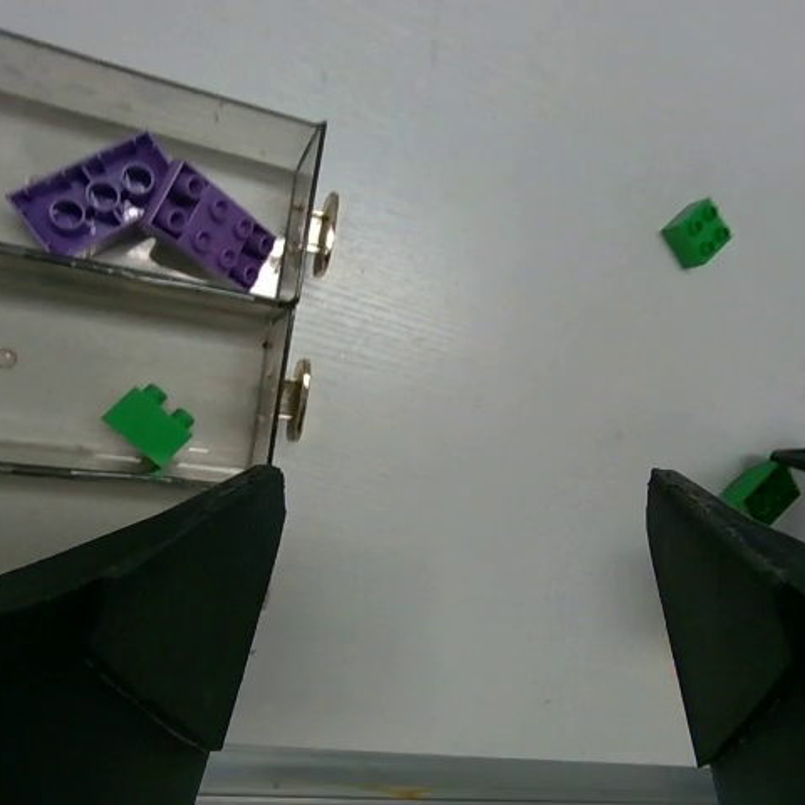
Q1. How far does the green lego at pixel <696, 233> sit to either side of the jaws?
A. right 138 millimetres
B. left 138 millimetres
A1. A

Q2. How much more must the gripper move forward for its fingers to be level with the green lego at pixel <696, 233>?
A. 270 millimetres
B. 25 millimetres
C. 123 millimetres
D. 56 millimetres
A2. A

Q3. Looking at the gripper, is the purple lego at pixel <190, 217> off to its left or its right?
A. left
B. right
A3. A

Q4. How far ahead of the fingertips is the purple lego at pixel <190, 217>, measured along the gripper's pointing direction?
A. 41 millimetres
B. 158 millimetres
C. 21 millimetres
D. 81 millimetres
A4. B

